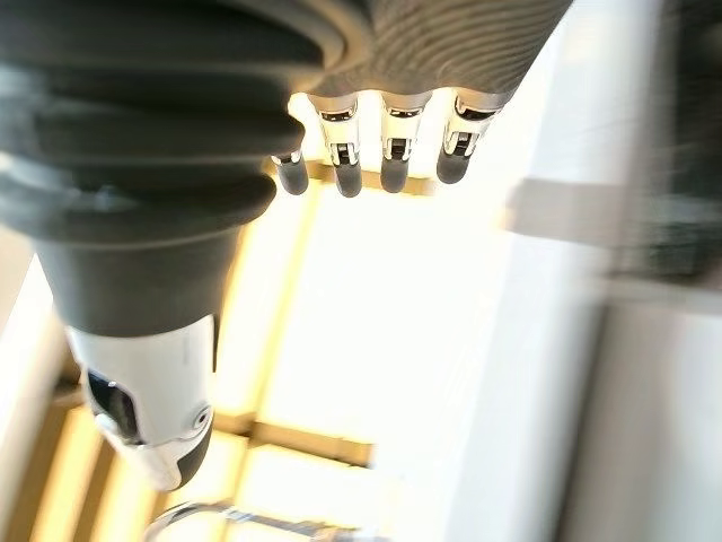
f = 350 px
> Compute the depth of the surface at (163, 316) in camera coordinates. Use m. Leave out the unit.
0.078
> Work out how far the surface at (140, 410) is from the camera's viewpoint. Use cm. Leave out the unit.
9.3
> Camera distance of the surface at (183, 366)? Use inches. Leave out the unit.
3.5
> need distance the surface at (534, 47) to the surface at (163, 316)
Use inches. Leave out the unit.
4.1
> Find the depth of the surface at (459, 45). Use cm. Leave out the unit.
7.6
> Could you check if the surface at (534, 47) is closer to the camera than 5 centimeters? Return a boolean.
False
